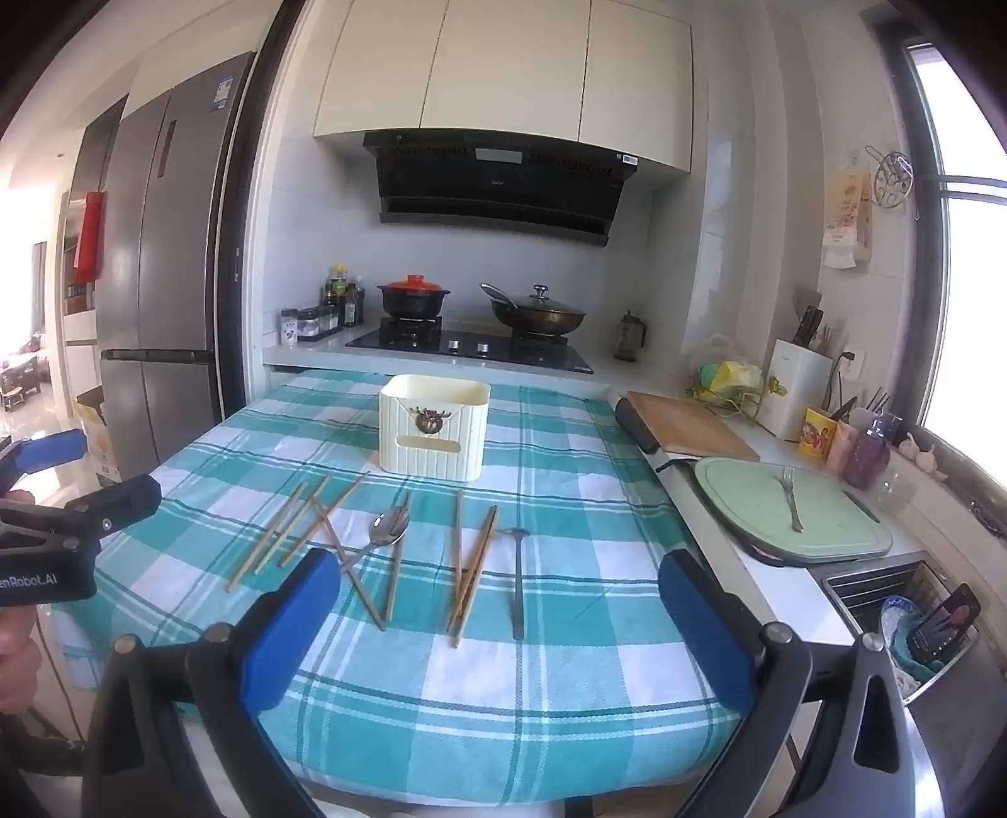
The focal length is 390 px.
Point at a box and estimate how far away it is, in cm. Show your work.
Pixel: (432, 421)
Edge pixels: (380, 421), (485, 433)
Span in the image = √((485 − 380)² + (433 − 421)²) = 106 px
True span ≈ 15.7 cm
Depth = focal length × true span / span in the image = 390 × 15.7 / 106 = 57.8 cm
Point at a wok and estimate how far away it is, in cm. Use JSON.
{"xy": [536, 313], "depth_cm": 112.1}
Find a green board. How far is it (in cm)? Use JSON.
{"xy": [742, 493], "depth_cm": 48.5}
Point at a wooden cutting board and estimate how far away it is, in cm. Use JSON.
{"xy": [683, 427], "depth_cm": 71.0}
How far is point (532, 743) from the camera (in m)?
0.228
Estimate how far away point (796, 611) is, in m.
0.283
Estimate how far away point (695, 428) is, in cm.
71.1
